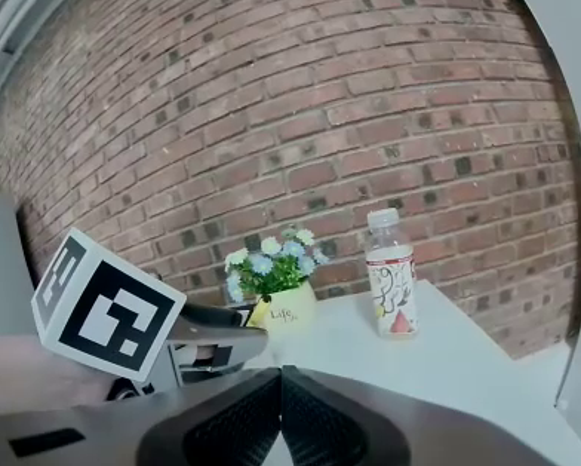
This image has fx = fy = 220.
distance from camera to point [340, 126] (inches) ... 19.1
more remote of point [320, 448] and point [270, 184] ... point [270, 184]
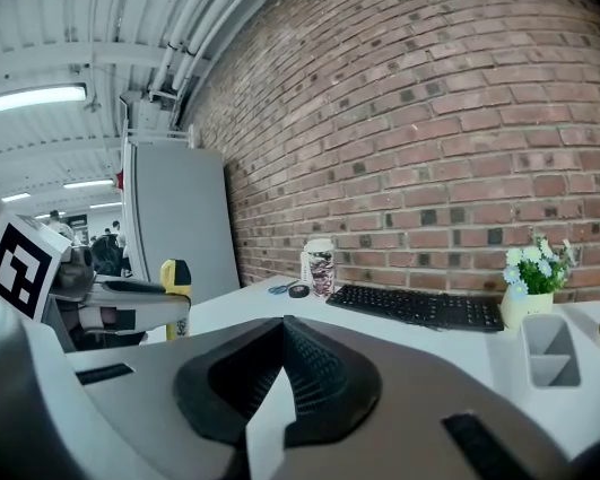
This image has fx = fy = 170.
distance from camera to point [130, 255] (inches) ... 23.7
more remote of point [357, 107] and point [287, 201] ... point [287, 201]
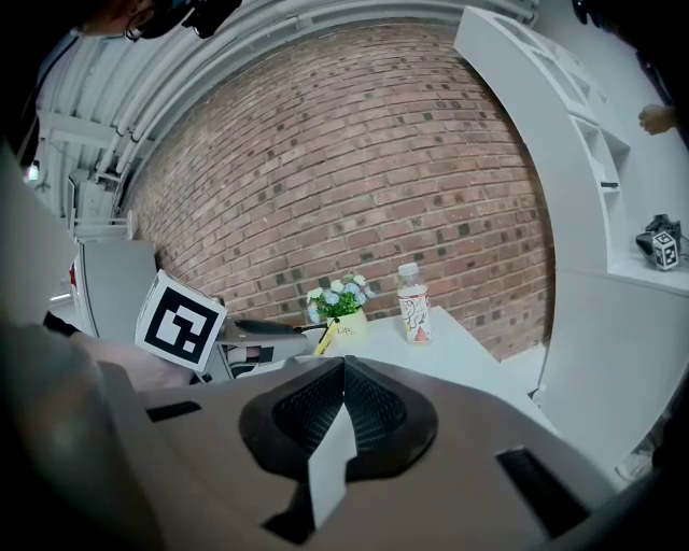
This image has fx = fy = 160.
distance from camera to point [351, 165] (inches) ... 20.1
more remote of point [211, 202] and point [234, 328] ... point [211, 202]
